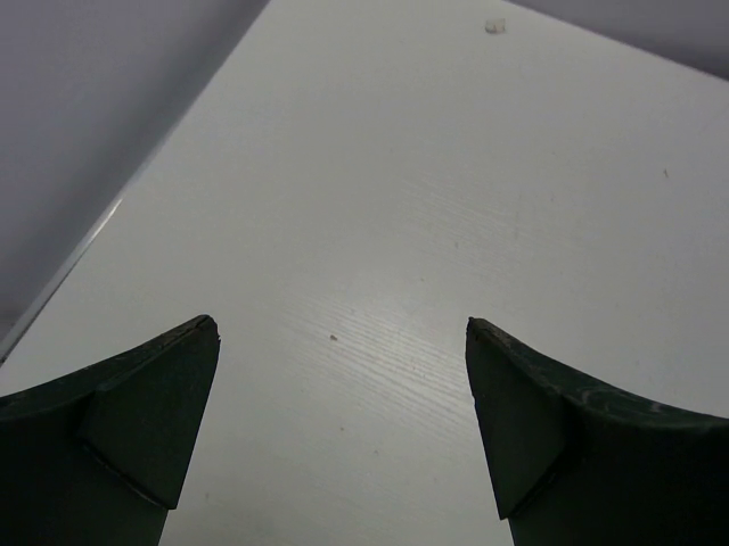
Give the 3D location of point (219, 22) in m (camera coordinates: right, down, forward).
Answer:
(-0.163, -0.304, 0.528)

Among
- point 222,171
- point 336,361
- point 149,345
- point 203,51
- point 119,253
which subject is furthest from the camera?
point 203,51

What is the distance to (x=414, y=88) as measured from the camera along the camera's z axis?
0.508 meters

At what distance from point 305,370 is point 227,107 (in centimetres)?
30.0

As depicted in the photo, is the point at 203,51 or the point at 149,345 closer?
the point at 149,345

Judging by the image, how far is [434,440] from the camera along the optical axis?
1.243ft

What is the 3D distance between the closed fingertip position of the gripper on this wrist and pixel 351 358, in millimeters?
256

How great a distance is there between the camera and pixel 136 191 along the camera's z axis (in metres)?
0.448

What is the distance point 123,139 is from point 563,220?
0.467m

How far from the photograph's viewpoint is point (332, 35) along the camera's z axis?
0.530 meters

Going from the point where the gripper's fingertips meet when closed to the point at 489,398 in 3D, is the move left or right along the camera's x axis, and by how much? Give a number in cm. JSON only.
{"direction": "right", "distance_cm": 4.2}

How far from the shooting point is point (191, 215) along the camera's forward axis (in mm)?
441

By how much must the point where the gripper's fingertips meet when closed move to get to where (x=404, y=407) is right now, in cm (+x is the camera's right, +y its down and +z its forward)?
(4.8, 9.6, 23.7)

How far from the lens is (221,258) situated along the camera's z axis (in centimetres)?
42.6

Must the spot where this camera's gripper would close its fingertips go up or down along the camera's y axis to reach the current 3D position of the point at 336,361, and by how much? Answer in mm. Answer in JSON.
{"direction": "down", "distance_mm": 58}

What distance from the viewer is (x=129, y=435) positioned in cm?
9.3

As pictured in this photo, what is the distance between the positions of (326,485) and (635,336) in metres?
0.314

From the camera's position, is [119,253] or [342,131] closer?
[119,253]

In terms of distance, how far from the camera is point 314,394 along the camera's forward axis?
0.388 metres

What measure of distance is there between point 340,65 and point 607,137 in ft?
1.031

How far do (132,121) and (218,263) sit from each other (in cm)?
19.1

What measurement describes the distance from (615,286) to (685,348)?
8.3 cm

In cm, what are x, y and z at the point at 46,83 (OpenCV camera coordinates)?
(-26.0, -16.3, 37.1)

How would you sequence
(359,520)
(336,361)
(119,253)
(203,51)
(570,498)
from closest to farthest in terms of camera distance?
(570,498)
(359,520)
(336,361)
(119,253)
(203,51)

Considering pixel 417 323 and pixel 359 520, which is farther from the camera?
pixel 417 323

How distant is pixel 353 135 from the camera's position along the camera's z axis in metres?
0.482

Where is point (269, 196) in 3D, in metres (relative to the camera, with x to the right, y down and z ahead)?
(-0.087, -0.082, 0.452)
